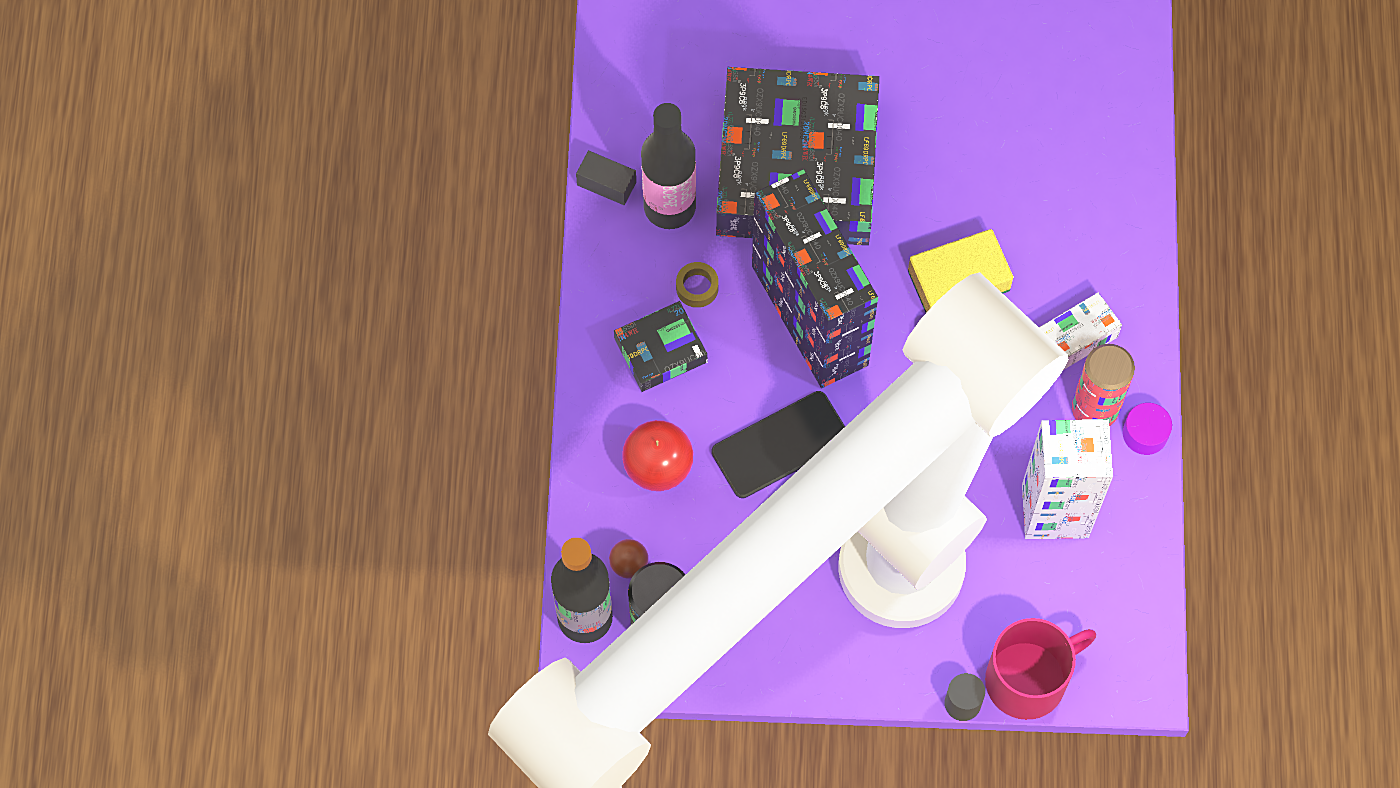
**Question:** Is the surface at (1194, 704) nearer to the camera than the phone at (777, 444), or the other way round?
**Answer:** the phone at (777, 444)

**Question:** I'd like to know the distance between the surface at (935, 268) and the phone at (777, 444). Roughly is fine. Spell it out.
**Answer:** one foot

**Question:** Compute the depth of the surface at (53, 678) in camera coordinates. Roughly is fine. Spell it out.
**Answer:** thirteen feet

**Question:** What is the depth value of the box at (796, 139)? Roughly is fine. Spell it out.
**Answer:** eleven feet

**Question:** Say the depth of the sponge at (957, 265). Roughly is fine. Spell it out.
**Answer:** eleven feet

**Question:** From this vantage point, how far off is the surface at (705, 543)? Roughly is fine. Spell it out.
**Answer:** ten feet

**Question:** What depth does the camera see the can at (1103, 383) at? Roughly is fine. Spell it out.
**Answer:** ten feet

